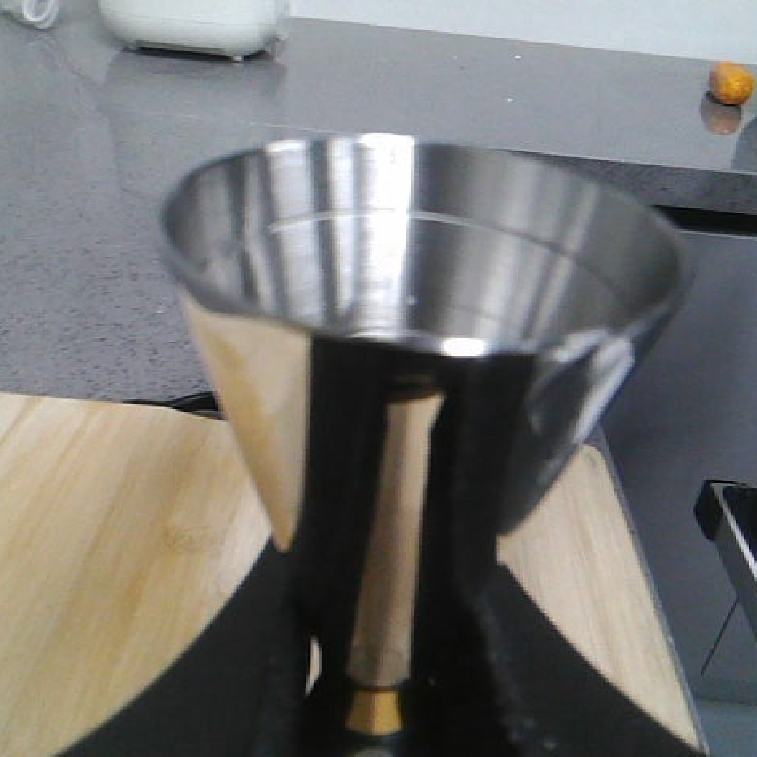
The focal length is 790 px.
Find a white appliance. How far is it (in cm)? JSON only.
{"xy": [225, 28], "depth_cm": 89.5}
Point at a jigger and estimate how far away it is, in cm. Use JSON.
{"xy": [421, 316], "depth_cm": 12.9}
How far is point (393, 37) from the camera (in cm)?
117.1
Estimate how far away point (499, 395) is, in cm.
6.7
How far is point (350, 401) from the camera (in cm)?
6.7
